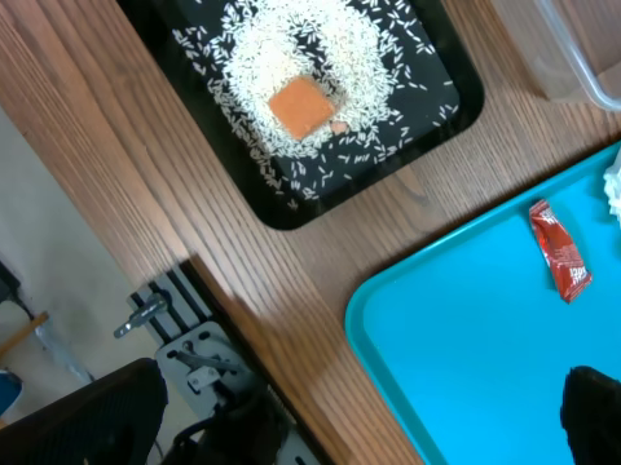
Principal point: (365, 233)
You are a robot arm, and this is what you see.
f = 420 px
1. Measured from the gripper fingertips, where does the red candy wrapper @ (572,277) sit? Use millimetres and the camera axes x forward, y right, z down, and give x, y, z.
(236, 165, 1)
